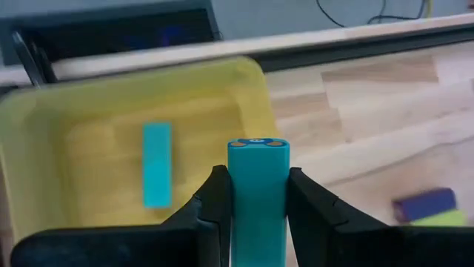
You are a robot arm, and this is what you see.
The estimate for the length of the cyan block at column 157, row 130 is 7.6 cm.
The cyan block at column 157, row 130 measures 2.5 cm across.
Of the yellow-green block at column 452, row 218 and the yellow tray at column 71, row 124, the shallower in depth is the yellow tray.
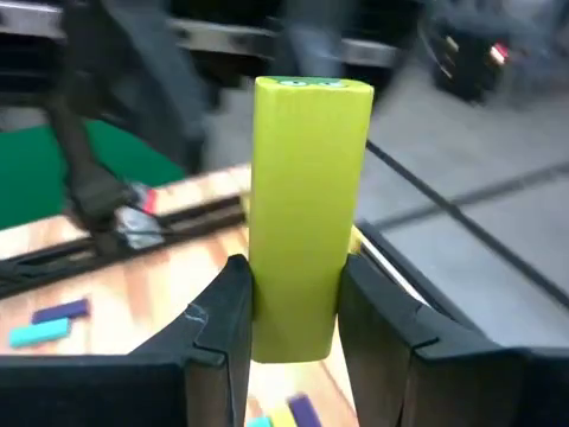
The yellow-green block at column 311, row 110 measures 2.3 cm across.
Of the purple block at column 71, row 310 and the yellow-green block at column 311, row 110, the shallower in depth is the yellow-green block.
